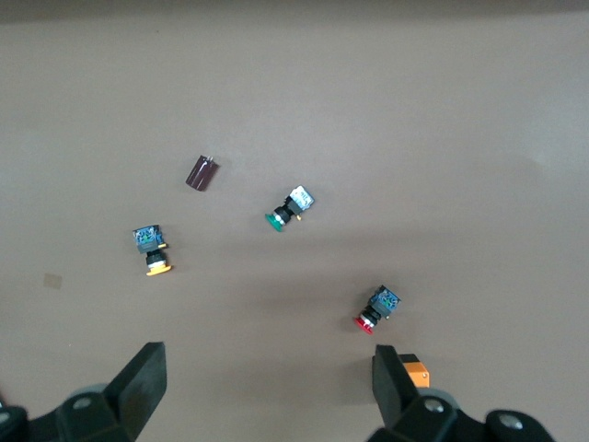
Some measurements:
Operator: Checking: how far is the spot at pixel (x=461, y=303) from my camera right now? Use a full sentence.
Robot: The camera sees the spot at pixel (x=461, y=303) at a depth of 60.5 cm.
Operator: Of the spot at pixel (x=259, y=231) and the spot at pixel (x=22, y=416), is the latter farther from the camera? Answer yes or no.
Robot: No.
Operator: From the spot at pixel (x=248, y=143), how far is the spot at pixel (x=22, y=416)? Use a full sentence.
Robot: The actual distance between the spot at pixel (x=248, y=143) and the spot at pixel (x=22, y=416) is close to 50.5 cm.
Operator: what depth is the spot at pixel (x=525, y=300) at
Use a full sentence.
Robot: Looking through the camera, the spot at pixel (x=525, y=300) is about 60.4 cm away.
Operator: Where along the depth axis is the spot at pixel (x=230, y=122), counting from the camera? Use a full sentence.
Robot: The estimated depth of the spot at pixel (x=230, y=122) from the camera is 57.5 cm.
Operator: Depth to the spot at pixel (x=248, y=143), please. Use a full sentence.
Robot: The camera depth at the spot at pixel (x=248, y=143) is 57.9 cm.
